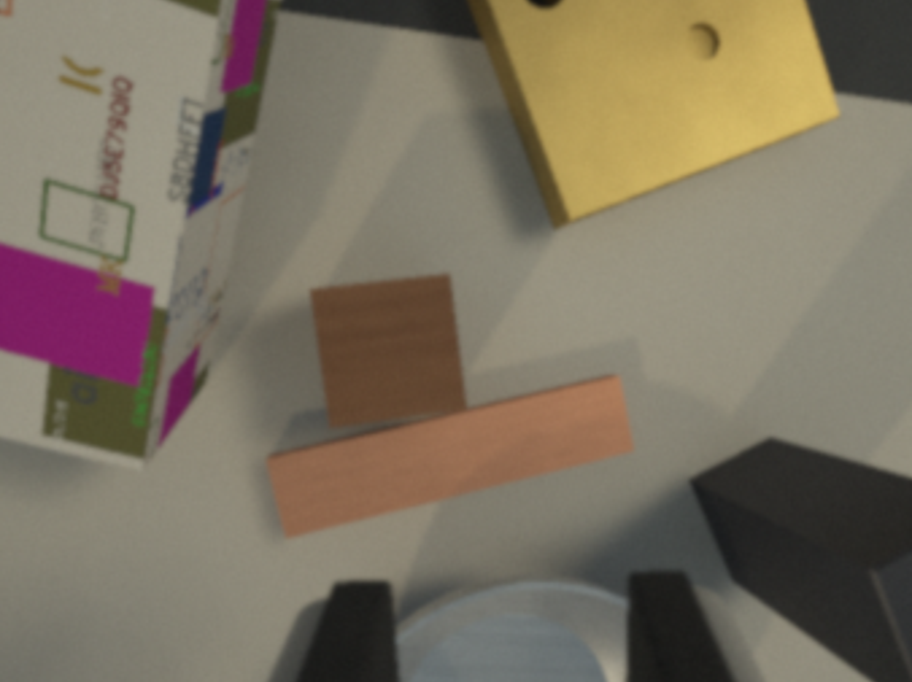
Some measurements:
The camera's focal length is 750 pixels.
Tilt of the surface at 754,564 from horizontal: 90 degrees
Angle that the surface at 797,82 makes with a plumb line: 90 degrees
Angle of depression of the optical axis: 84 degrees
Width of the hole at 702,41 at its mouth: 1.1 cm
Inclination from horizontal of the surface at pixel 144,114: 22 degrees
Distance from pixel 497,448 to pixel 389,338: 5.4 cm
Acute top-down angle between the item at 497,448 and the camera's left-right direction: 12 degrees
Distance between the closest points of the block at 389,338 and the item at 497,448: 0.5 cm
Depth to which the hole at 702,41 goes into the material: 0.4 cm
